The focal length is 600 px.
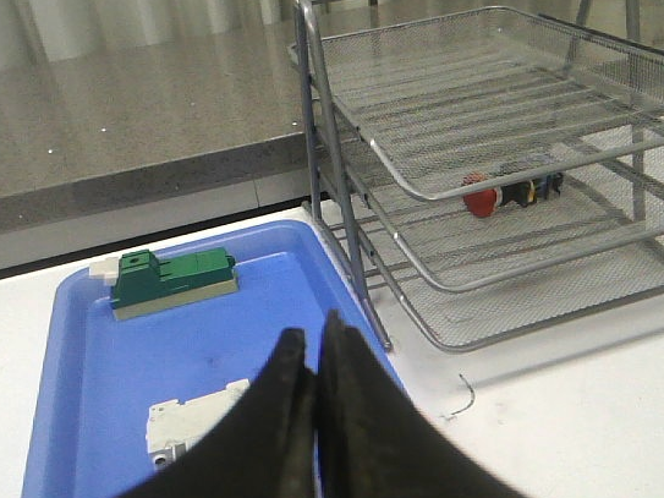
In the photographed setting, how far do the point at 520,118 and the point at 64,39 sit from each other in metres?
0.98

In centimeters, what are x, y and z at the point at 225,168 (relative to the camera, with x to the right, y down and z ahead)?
(-12.4, -9.4, 69.3)

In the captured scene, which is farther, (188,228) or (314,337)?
(188,228)

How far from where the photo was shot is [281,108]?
78.0 centimetres

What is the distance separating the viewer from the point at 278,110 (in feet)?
2.54

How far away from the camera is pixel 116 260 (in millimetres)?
581

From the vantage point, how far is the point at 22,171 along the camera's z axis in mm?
685

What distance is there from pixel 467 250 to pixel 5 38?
1.01 m

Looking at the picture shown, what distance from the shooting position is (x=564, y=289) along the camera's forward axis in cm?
53.9

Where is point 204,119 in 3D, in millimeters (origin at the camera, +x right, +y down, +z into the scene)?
(-166, -169, 777)

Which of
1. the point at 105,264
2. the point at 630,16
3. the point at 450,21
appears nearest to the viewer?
the point at 630,16

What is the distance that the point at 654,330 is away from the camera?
489mm

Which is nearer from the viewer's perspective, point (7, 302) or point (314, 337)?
point (314, 337)

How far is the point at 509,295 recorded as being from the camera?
0.54 metres

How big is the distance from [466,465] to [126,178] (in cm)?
64.8

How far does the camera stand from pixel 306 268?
60.6cm

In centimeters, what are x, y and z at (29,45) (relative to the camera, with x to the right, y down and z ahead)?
(-58.7, -39.5, 115.6)

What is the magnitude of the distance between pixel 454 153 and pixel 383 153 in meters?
0.07

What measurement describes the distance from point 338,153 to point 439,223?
193 millimetres

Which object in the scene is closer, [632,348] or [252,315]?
[632,348]

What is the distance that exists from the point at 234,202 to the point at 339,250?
0.18m

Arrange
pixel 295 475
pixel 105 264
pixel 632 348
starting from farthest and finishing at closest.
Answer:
1. pixel 105 264
2. pixel 632 348
3. pixel 295 475

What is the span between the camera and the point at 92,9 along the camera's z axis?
1155 mm
